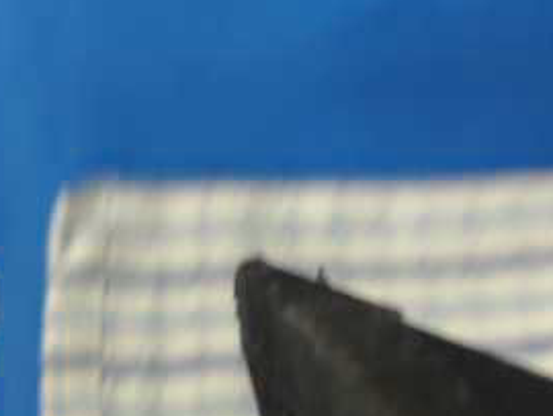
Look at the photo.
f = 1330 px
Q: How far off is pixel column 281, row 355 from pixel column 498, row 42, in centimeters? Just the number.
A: 34.7
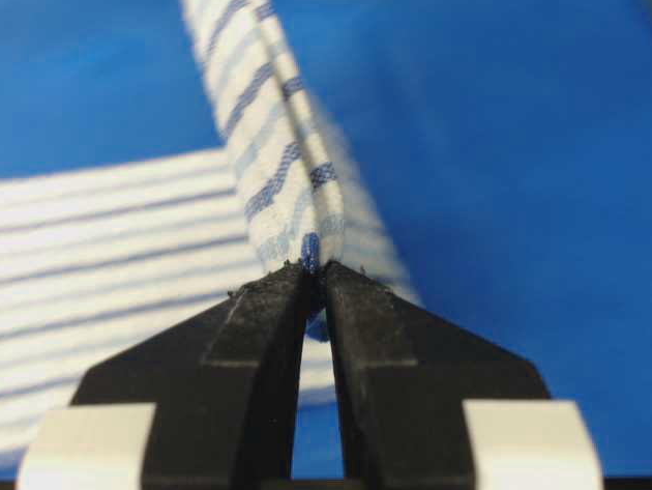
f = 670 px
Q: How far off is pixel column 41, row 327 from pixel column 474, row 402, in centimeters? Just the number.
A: 29.0
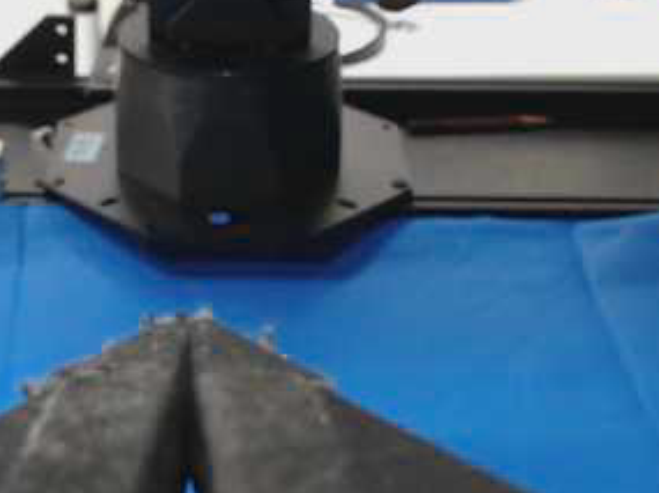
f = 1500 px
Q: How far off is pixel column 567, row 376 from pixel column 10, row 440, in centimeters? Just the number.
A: 62.2
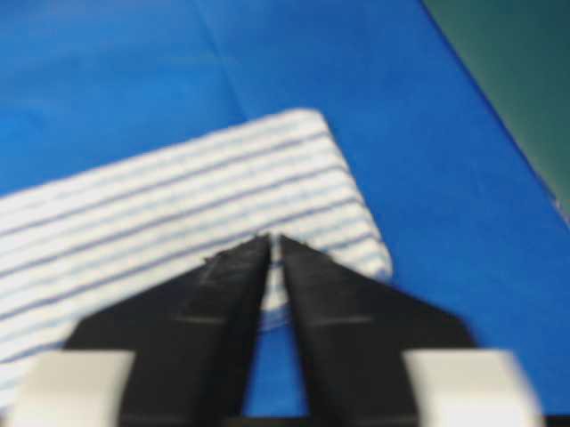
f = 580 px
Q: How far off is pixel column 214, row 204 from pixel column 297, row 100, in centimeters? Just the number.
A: 11.6
